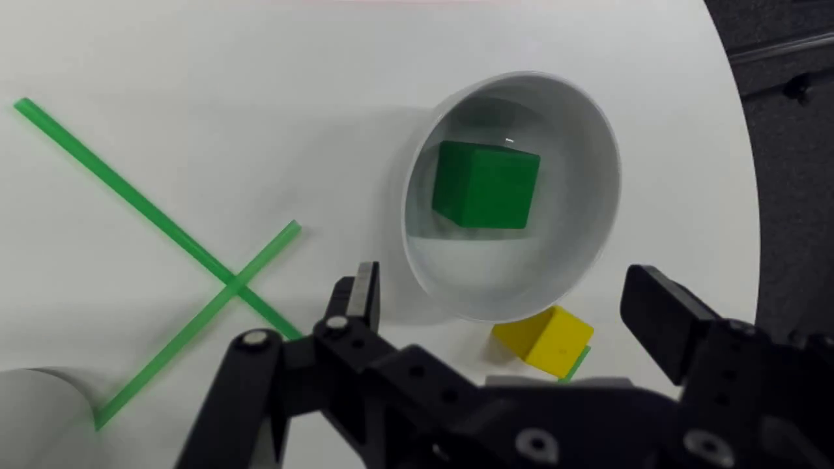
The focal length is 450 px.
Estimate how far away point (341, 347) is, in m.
0.106
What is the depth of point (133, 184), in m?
0.265
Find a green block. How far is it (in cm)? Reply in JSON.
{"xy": [501, 189], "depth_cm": 28.8}
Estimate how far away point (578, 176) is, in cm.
32.2
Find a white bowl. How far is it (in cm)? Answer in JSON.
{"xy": [498, 281], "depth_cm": 34.9}
